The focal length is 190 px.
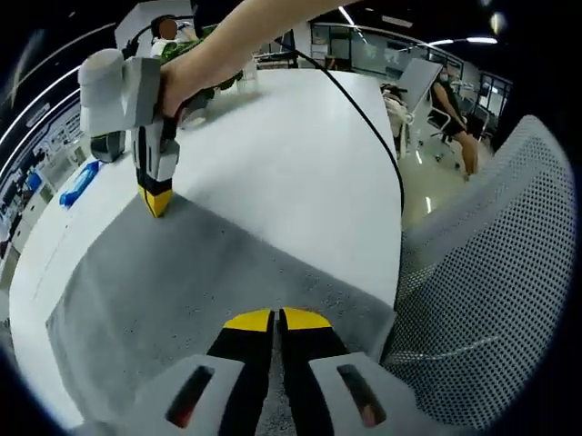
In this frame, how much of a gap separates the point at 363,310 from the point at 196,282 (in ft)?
0.472

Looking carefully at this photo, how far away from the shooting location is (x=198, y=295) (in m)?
0.146

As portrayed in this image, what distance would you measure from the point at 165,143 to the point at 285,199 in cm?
14.1

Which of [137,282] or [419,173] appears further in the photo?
[419,173]

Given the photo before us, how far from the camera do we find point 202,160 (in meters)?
0.290

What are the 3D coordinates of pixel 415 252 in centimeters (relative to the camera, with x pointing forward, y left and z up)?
(16.0, -13.2, -3.2)

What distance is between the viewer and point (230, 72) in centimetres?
13.0

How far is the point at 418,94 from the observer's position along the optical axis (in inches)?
24.32

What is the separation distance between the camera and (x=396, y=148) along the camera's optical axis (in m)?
0.836

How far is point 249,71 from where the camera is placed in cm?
50.1

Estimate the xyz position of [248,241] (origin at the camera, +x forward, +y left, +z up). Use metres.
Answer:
(0.181, 0.034, -0.019)

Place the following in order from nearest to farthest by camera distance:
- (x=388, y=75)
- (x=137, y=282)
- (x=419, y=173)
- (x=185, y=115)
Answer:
(x=137, y=282) < (x=185, y=115) < (x=419, y=173) < (x=388, y=75)

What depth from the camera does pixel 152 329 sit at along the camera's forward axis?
0.400 ft

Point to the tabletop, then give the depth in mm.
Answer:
(301, 163), 258 mm

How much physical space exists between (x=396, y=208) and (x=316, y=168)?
0.383 ft

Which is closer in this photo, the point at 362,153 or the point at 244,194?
the point at 244,194

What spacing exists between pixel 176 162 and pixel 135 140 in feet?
0.203

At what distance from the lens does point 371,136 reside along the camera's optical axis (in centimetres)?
31.5
